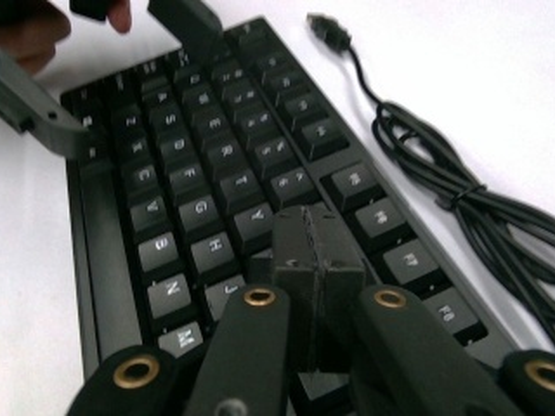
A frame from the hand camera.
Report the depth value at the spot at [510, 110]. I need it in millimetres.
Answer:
189 millimetres.
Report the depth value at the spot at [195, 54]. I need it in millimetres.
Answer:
195 millimetres.
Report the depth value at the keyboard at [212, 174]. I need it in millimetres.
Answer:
162 millimetres.
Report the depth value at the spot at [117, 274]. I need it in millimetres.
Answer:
140 millimetres.
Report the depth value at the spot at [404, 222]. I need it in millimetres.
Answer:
134 millimetres.
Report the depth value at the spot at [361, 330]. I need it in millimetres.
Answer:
67 millimetres.
